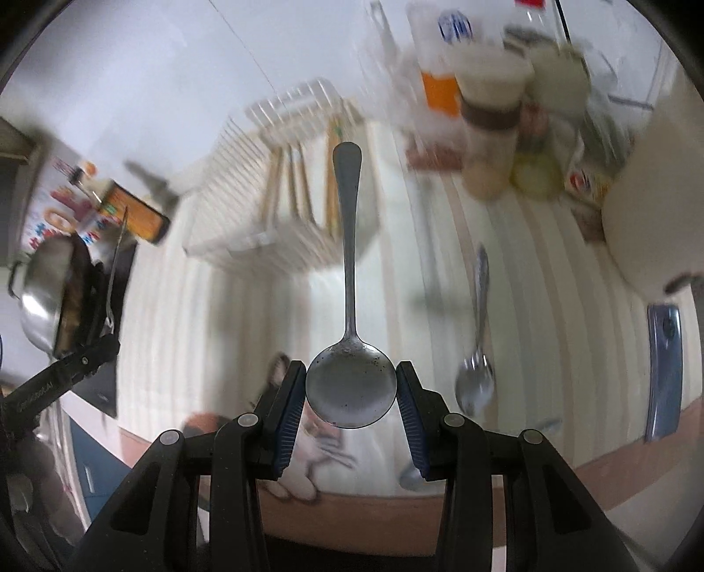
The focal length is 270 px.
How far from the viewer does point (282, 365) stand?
0.883ft

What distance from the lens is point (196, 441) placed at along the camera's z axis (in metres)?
0.065

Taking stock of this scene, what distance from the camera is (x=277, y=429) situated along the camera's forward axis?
2.90 inches

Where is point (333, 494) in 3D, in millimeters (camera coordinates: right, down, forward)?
(-17, 189, 213)

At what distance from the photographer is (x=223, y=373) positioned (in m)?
0.291

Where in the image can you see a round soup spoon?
(347, 246)

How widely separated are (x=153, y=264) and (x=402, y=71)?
503 millimetres

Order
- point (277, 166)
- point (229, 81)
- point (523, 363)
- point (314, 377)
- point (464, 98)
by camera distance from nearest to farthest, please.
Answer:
point (314, 377) < point (464, 98) < point (523, 363) < point (229, 81) < point (277, 166)

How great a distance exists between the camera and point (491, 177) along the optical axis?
0.736 feet

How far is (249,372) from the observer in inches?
11.01

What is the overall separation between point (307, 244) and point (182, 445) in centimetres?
19.2

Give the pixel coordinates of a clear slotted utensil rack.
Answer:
(281, 203)

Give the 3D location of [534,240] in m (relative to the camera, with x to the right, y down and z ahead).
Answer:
(0.183, -0.058, 0.221)

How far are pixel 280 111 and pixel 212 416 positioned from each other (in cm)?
42.2

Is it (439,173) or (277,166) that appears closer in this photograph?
(439,173)

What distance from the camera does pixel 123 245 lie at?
497 mm

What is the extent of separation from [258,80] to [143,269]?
40.6 centimetres

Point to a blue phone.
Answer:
[664,374]

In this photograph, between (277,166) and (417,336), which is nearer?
(417,336)

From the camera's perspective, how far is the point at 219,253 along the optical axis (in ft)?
0.766
